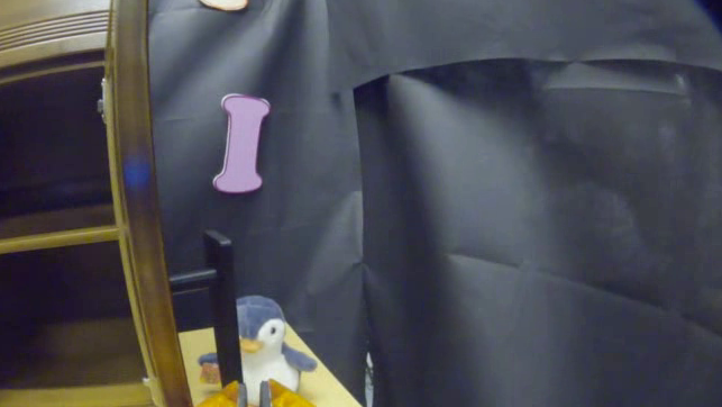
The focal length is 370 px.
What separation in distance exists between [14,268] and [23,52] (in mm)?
412

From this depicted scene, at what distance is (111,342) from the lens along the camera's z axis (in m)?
0.40

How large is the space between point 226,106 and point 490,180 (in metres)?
0.60

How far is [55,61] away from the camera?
0.20 m

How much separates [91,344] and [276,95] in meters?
0.75

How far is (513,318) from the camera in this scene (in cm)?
48.5

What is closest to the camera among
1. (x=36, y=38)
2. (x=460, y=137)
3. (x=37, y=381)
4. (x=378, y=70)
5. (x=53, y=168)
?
(x=36, y=38)

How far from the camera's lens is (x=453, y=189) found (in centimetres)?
58.0

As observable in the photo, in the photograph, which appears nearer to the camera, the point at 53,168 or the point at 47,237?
the point at 47,237

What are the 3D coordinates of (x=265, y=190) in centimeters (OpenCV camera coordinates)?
(-23.4, -3.8, 87.1)

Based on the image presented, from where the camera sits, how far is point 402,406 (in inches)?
28.91

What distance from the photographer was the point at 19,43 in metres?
0.18

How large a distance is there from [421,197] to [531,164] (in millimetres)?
231

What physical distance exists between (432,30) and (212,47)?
52.3 centimetres

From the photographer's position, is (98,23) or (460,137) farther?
(460,137)

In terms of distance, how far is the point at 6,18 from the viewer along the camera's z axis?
0.533 feet

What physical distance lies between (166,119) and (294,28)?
448 millimetres

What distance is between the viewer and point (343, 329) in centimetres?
97.3

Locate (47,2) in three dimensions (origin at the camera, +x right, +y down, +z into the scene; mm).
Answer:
(-253, -231, 187)

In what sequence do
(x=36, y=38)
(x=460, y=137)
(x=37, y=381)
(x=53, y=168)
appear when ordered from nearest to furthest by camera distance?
(x=36, y=38) < (x=37, y=381) < (x=53, y=168) < (x=460, y=137)

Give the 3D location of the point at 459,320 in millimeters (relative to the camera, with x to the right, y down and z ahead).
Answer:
(178, 213, 568)

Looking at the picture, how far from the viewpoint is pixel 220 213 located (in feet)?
2.67

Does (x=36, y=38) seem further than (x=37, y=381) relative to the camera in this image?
No
